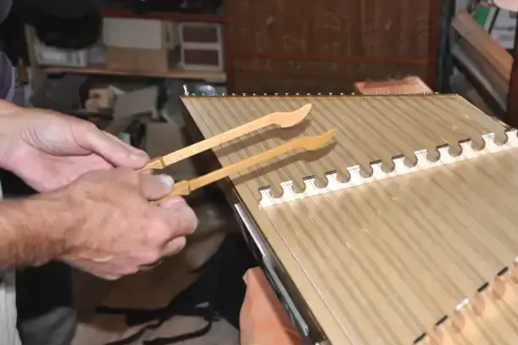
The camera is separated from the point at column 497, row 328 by 2.015 metres.
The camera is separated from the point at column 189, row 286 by 3.503 metres.
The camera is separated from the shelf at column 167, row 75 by 4.123 metres.
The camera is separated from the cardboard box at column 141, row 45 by 4.071 metres.
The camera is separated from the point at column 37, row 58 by 4.146 metres.
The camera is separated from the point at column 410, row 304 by 2.026 metres.
